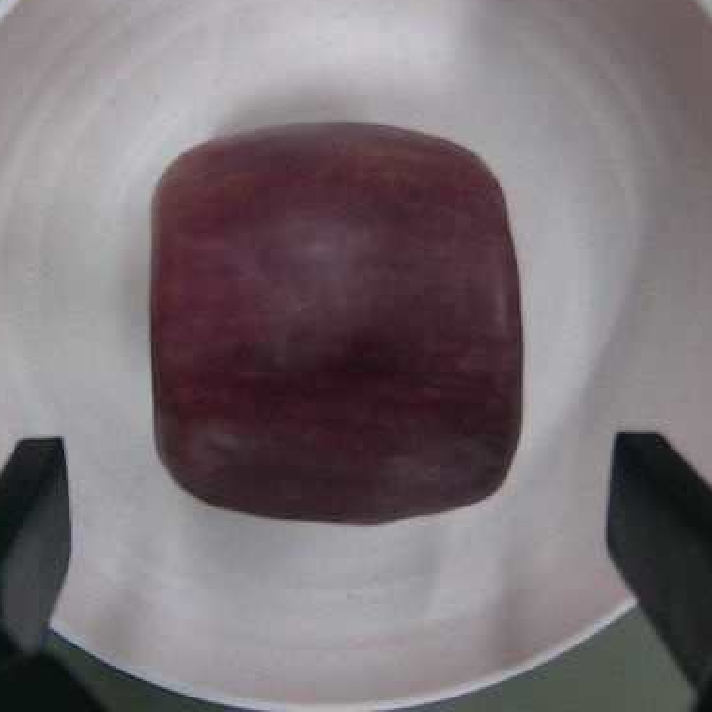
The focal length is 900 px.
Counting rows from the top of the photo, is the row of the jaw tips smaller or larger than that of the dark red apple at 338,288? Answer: Larger.
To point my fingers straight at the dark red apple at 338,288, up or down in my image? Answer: Up.
